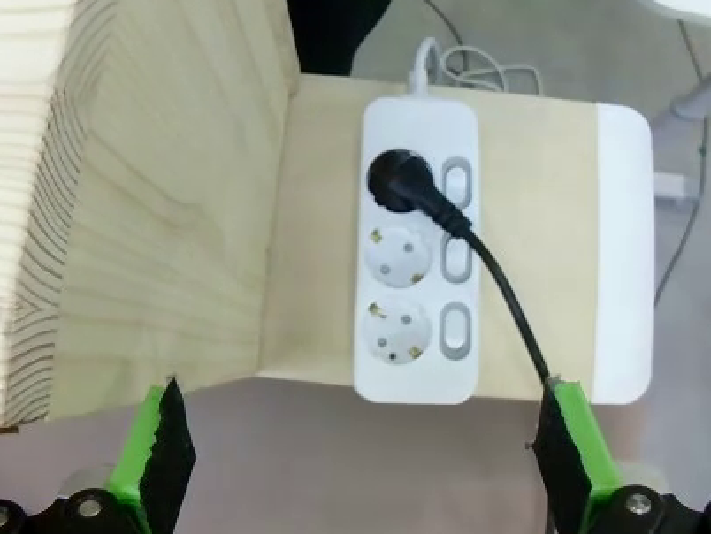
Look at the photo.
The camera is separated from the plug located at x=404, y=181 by 35.3 centimetres.
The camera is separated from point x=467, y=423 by 42.8 centimetres.
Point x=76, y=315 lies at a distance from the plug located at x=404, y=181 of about 24.9 centimetres.
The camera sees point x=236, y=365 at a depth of 31.7 centimetres.
